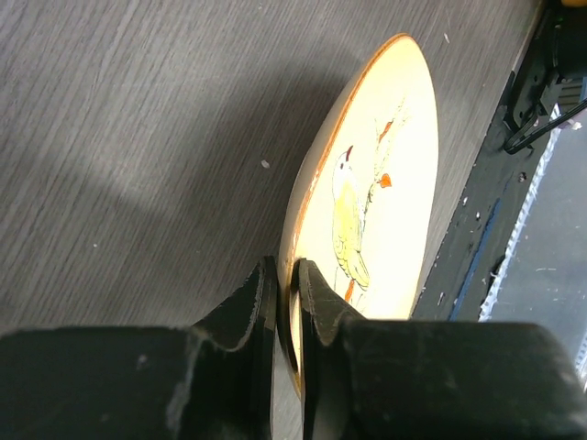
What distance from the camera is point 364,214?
0.215 m

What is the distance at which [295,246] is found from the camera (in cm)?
12.2

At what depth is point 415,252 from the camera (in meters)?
0.261

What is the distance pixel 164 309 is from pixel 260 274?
0.093m

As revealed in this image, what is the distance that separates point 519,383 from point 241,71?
0.189m

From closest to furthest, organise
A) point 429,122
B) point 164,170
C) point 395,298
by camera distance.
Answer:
point 164,170 → point 429,122 → point 395,298

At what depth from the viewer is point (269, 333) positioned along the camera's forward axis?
82 millimetres

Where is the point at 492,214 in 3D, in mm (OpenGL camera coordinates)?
(198, 8, -357)

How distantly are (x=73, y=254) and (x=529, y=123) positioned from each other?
0.391m

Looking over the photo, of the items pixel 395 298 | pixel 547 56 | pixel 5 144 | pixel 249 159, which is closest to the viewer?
pixel 5 144

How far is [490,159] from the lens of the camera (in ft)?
1.110

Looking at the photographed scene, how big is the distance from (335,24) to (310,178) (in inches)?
5.60

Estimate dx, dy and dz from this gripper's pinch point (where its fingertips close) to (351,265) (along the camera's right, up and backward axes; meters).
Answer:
(0.037, -0.007, -0.064)

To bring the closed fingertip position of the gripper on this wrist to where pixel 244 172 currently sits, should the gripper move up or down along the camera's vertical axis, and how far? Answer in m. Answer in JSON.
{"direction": "up", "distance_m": 0.045}

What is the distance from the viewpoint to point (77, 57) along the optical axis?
14.8 cm

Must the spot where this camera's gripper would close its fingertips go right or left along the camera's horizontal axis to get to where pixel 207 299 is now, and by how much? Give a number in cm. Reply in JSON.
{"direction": "left", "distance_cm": 4.5}

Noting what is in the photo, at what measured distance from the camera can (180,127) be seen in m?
0.176

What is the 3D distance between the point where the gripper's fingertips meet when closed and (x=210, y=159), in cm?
7.5

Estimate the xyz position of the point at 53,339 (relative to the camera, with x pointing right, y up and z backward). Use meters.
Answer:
(-0.022, -0.011, -0.033)

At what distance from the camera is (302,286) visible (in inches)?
4.31

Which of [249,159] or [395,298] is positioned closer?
[249,159]

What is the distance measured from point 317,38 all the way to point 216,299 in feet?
0.535

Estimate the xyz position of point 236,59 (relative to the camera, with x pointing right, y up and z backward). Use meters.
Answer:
(-0.030, 0.084, -0.186)

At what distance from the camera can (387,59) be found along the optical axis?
0.592ft

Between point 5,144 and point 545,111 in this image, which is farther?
point 545,111

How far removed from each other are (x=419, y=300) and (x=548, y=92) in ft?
0.814
